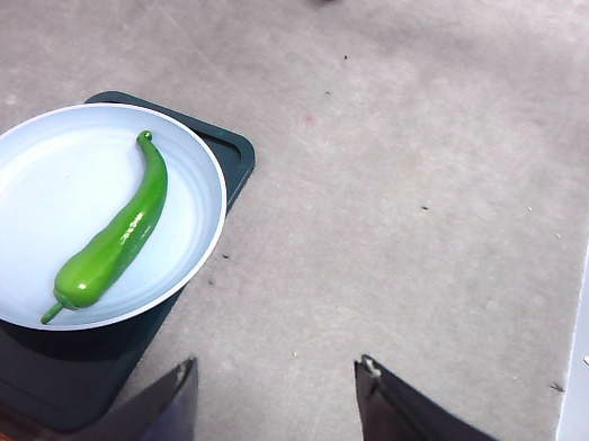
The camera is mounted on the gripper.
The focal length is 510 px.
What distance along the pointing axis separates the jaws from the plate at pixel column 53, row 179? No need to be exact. 29 cm forward.
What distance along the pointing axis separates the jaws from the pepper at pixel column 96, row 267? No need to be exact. 21 cm forward.
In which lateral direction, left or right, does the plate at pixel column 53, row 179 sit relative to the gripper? Easy: left.
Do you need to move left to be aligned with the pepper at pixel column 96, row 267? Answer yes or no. yes
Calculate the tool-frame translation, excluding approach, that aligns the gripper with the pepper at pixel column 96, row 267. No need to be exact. Move the gripper 12 cm left and 5 cm down.
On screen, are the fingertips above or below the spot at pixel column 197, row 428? The fingertips appear above the spot at pixel column 197, row 428 in the image.
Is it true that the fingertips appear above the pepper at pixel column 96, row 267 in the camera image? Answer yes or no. No.
